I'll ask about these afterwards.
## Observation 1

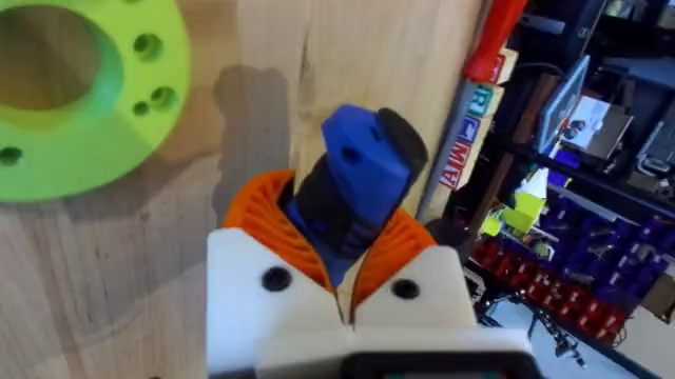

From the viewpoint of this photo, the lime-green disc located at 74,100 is 5 inches away.
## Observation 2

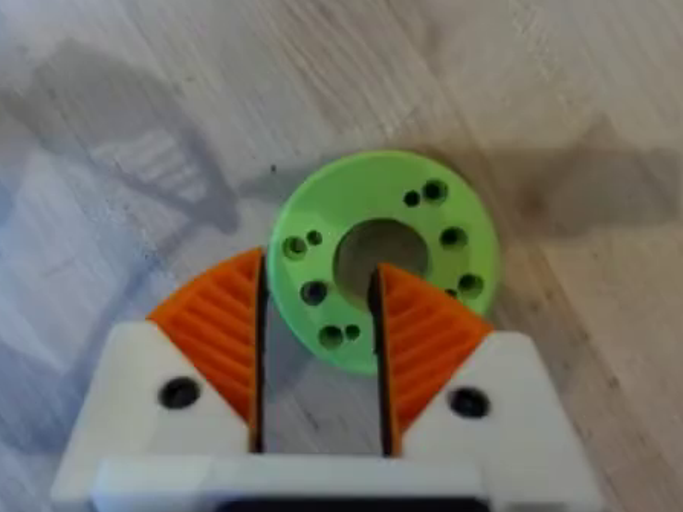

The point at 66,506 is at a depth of 4 inches.
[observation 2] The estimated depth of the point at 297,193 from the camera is 9 inches.
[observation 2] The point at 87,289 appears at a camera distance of 10 inches.
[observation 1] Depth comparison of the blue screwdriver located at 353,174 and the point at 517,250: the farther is the point at 517,250.
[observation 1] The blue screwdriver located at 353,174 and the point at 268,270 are 2 inches apart.
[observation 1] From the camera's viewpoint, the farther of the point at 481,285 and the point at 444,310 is the point at 481,285.
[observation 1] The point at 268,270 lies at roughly 5 inches from the camera.
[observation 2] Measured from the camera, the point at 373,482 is 4 inches away.
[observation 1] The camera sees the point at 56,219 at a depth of 6 inches.
